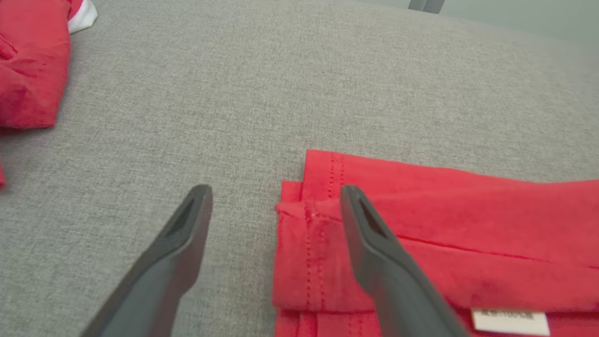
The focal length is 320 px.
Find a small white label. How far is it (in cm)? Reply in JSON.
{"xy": [506, 321], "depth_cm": 11.4}
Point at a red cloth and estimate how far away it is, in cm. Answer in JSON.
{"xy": [565, 249], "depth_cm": 12.6}
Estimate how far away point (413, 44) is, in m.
0.276
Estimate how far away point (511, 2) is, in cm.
61.8
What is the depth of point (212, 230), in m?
0.145
